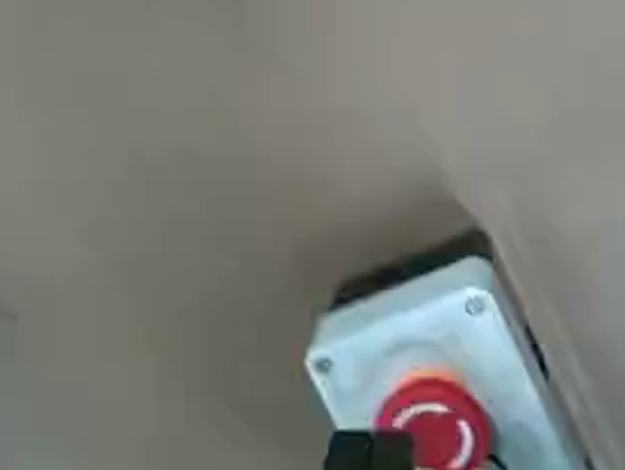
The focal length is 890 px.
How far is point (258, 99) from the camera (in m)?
0.356
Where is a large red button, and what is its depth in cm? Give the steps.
Location: (452, 432)
Edge pixels: (403, 384), (471, 469)
Size in the image = √((471 − 403)² + (469 − 384)²) = 109 px
Real size ≈ 3.7 cm
Depth = focal length × real size ÷ size in the image = 890 × 3.7 ÷ 109 = 30.2 cm
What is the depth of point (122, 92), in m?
0.358
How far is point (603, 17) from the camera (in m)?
0.339
